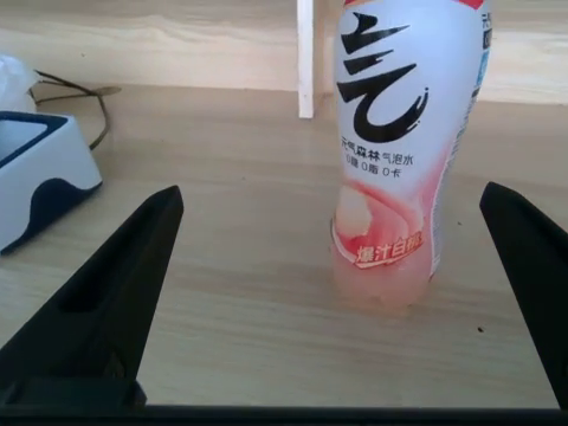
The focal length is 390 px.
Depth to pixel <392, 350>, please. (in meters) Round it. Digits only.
0.22

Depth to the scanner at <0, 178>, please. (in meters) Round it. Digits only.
0.28

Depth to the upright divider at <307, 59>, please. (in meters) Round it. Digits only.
0.44

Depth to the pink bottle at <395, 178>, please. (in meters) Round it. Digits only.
0.17

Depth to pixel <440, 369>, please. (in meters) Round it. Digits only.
0.20

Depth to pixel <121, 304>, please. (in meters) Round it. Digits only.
0.08

